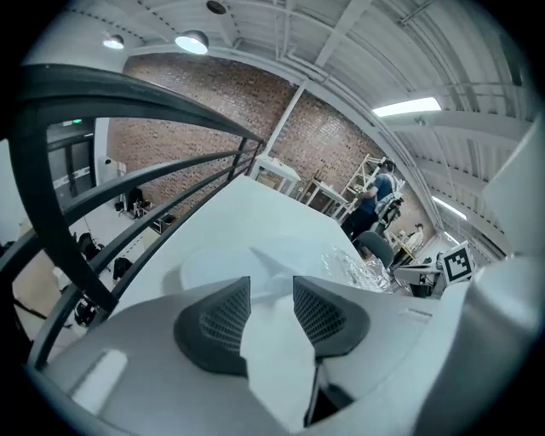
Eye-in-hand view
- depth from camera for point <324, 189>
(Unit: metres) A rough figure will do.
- 2.44 metres.
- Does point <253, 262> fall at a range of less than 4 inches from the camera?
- no
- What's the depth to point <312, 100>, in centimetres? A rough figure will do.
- Roughly 212 centimetres from the viewpoint.
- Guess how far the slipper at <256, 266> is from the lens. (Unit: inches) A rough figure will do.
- The slipper at <256, 266> sits about 9 inches away.
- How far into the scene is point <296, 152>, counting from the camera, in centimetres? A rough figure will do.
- Depth: 267 centimetres.
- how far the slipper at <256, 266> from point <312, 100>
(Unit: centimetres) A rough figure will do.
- approx 327 centimetres
